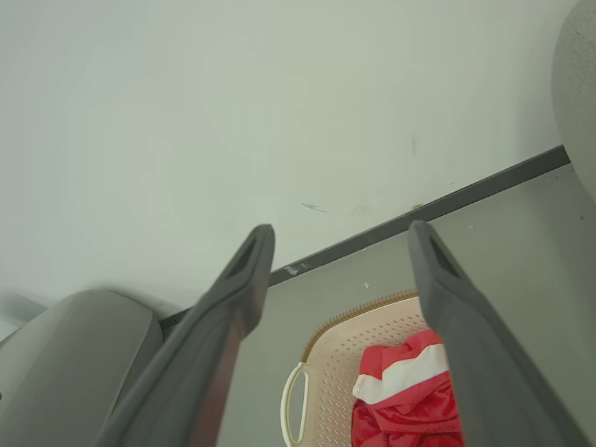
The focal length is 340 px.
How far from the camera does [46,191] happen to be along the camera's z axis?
866mm

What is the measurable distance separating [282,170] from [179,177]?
0.766 ft

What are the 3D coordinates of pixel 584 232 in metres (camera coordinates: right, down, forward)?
(0.449, 0.013, 0.493)

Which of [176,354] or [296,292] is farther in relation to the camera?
[296,292]

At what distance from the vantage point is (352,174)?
26.66 inches

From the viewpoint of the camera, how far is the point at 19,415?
712 millimetres

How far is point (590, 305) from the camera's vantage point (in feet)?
1.419

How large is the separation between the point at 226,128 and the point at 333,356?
449mm

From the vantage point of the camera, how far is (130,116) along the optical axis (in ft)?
2.169

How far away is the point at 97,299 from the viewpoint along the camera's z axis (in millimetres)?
1084

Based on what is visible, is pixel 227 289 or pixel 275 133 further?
pixel 275 133

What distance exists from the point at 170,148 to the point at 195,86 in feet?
0.525

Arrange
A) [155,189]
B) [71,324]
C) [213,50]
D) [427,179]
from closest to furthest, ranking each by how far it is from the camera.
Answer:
[213,50]
[427,179]
[155,189]
[71,324]

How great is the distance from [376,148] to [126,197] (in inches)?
23.48

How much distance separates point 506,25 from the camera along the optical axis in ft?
1.439

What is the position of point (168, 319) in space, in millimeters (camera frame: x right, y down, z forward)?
(-464, 348, 1276)

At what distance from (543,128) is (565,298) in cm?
28.3

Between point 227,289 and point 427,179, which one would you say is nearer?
point 227,289

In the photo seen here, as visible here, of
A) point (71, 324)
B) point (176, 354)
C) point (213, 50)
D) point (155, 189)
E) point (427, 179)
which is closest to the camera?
point (176, 354)

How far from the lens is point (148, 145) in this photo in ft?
2.324

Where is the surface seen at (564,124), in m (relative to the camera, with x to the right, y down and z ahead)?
(0.319, -0.118, 0.378)

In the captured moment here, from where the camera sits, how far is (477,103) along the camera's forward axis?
0.528m

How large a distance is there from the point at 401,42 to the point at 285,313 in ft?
2.184
